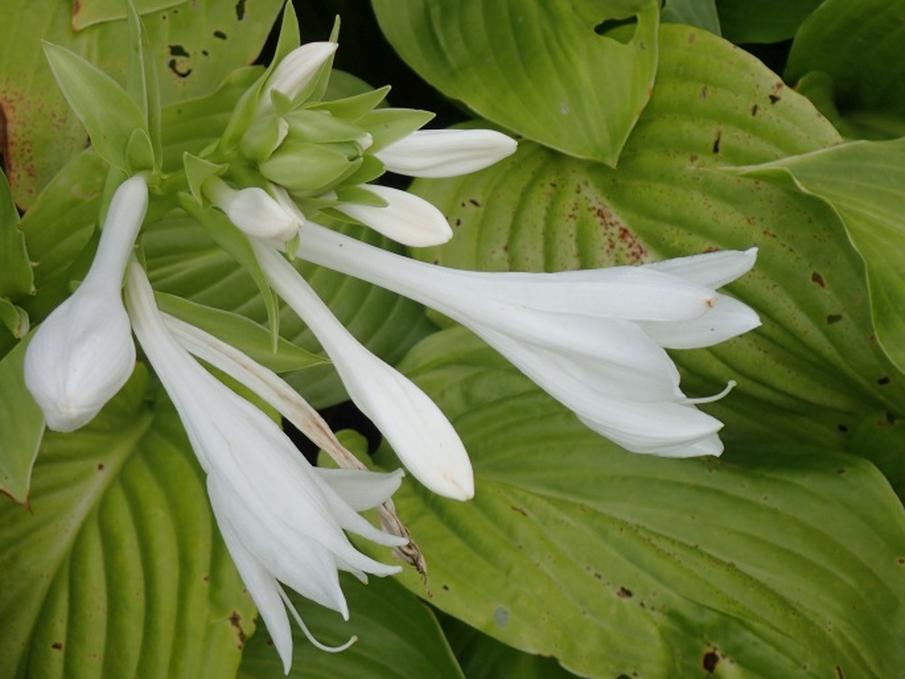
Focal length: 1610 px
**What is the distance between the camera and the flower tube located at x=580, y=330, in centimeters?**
37.4 cm

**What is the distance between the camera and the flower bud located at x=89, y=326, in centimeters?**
33.8 cm

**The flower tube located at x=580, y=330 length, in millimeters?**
109 mm

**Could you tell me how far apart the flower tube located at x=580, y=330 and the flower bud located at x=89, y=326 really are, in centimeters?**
11.2 cm

